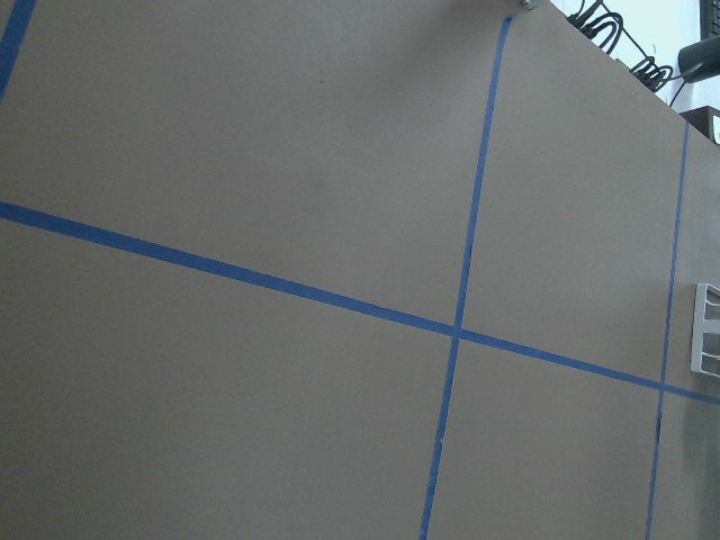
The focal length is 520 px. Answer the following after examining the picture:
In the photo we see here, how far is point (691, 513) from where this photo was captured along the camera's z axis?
2.437ft

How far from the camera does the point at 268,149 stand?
40.5 cm

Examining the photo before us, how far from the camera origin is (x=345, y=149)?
0.44 m

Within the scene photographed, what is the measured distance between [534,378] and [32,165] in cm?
49.5

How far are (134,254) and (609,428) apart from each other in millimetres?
576

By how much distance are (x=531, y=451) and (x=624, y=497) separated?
0.646 ft

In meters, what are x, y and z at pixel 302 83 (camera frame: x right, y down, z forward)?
(-0.047, -0.153, 0.423)

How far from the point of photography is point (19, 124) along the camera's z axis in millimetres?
315

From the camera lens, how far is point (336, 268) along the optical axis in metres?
0.43

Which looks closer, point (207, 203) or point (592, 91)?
point (207, 203)

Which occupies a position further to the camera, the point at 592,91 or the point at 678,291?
the point at 678,291

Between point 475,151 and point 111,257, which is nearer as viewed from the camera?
point 111,257

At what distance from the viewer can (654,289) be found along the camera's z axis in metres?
0.71

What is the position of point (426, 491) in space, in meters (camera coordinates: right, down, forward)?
(0.060, 0.199, 0.477)

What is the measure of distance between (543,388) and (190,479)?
0.38 meters

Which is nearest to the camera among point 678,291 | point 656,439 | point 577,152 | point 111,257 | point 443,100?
point 111,257

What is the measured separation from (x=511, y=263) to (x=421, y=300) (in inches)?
5.12

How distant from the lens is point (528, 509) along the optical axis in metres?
0.55

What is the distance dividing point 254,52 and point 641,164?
55.4cm

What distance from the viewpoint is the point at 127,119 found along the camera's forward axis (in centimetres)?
34.9

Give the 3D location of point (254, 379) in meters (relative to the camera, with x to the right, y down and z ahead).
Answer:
(-0.079, 0.080, 0.390)

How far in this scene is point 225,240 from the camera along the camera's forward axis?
15.08 inches

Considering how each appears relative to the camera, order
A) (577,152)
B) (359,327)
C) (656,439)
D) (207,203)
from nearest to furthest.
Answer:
(207,203)
(359,327)
(577,152)
(656,439)
